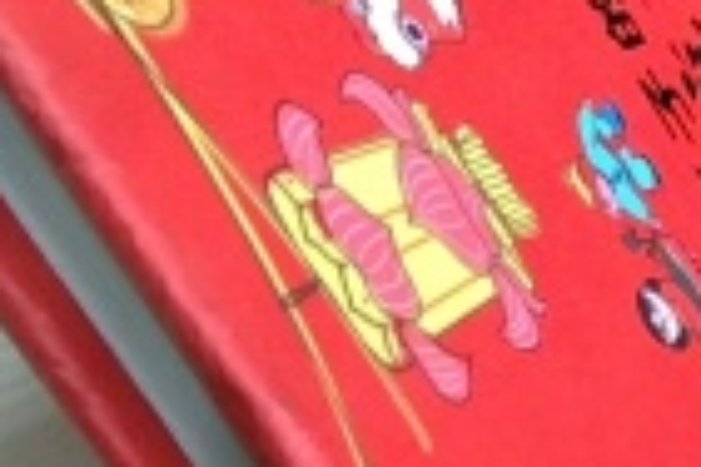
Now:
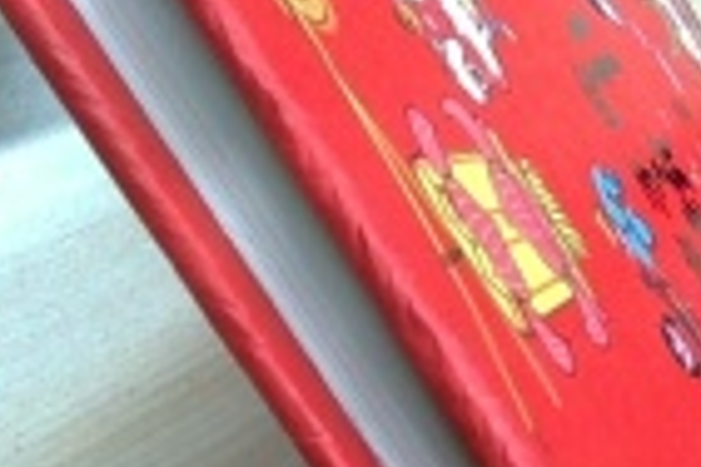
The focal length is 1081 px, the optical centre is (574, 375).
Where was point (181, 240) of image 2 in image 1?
moved
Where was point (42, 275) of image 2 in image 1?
hidden
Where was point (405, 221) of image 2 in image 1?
moved
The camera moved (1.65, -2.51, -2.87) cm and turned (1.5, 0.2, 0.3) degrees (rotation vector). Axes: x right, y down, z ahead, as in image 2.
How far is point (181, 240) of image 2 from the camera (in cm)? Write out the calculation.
In image 1: it moved, so can't triangulate
Depth by eye ≈ 6.6 cm
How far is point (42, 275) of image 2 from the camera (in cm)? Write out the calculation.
In image 1: hidden, so can't triangulate
Depth by eye ≈ 19.7 cm
